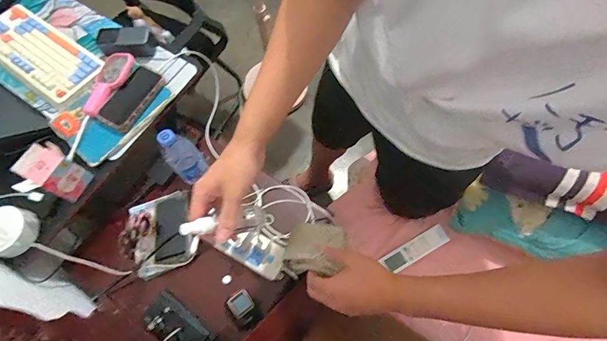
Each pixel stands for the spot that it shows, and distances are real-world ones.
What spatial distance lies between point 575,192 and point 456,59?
21.82 inches

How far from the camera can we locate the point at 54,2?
36.98 inches

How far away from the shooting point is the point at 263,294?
75.1cm

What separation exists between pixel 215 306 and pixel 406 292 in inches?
17.78

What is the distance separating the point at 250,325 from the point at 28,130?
62.8cm

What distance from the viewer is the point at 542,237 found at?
2.501 feet

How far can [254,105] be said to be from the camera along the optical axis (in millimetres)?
446

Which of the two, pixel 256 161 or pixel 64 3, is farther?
pixel 64 3

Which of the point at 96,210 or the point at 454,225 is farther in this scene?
the point at 454,225

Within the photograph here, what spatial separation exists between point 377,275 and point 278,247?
346mm

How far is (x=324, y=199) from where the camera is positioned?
146.8cm

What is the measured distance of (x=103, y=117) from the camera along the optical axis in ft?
2.497

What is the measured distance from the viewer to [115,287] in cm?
76.1

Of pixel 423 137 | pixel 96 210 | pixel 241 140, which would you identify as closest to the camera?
pixel 241 140

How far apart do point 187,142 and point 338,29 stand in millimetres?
499

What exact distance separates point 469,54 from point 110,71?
782mm

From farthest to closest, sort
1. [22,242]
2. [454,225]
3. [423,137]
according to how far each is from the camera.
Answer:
[454,225], [22,242], [423,137]

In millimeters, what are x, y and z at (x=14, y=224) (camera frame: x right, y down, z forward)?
(-554, 103, 670)

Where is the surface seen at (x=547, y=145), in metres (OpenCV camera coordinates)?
(0.226, -0.023, 0.324)

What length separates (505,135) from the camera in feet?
1.379

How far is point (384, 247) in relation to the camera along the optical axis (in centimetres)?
89.3

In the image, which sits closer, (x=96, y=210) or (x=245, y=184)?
(x=245, y=184)

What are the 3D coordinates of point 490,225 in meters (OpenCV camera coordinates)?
(0.439, 0.130, 0.820)
